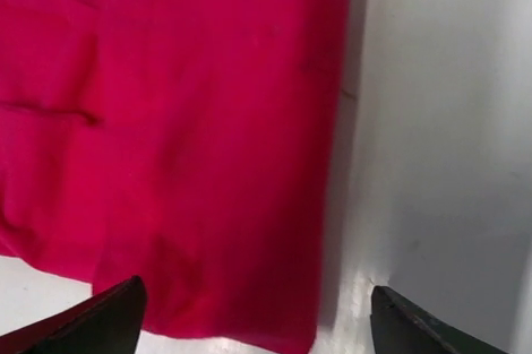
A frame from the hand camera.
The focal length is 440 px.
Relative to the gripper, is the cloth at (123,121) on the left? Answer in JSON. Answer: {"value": true}
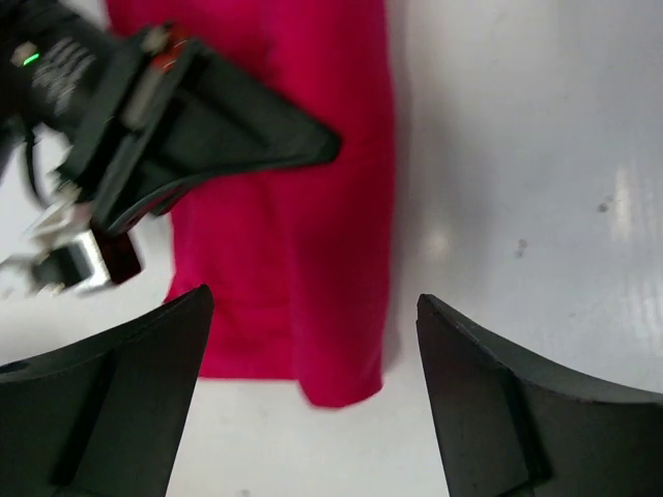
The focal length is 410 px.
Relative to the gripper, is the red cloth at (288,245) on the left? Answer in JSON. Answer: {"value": true}
